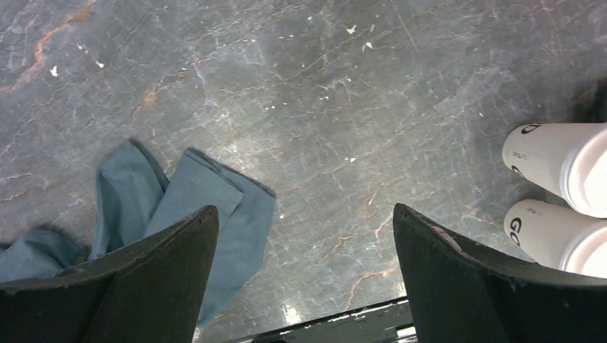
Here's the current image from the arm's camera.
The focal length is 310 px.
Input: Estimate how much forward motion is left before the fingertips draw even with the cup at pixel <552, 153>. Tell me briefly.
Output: Around 122 mm forward.
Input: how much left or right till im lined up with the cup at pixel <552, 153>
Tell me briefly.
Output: Just about 241 mm to the right.
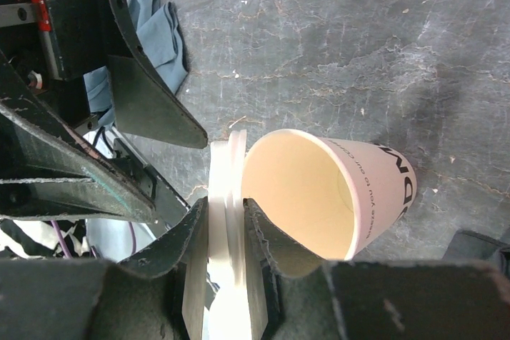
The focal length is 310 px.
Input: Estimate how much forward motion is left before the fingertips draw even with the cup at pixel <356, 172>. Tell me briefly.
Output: Around 19 mm forward.
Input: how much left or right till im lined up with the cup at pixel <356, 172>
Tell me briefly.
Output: Just about 68 mm to the right.
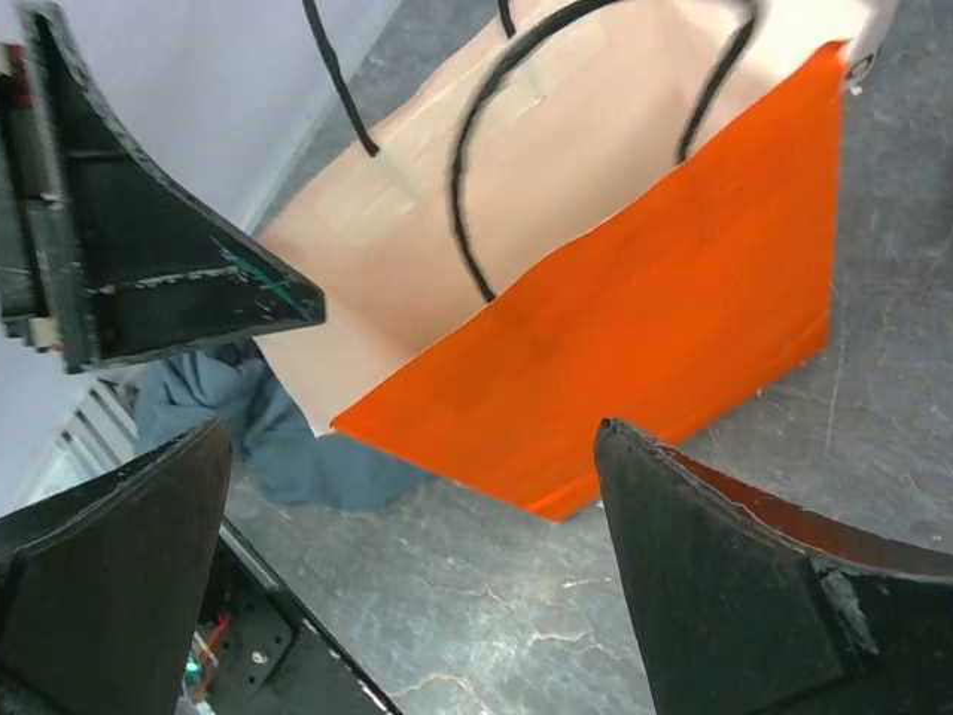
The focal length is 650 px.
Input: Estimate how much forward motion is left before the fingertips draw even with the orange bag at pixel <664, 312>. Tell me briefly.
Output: Around 111 mm forward.
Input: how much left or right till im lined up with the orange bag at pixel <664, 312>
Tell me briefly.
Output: Just about 109 mm to the right.
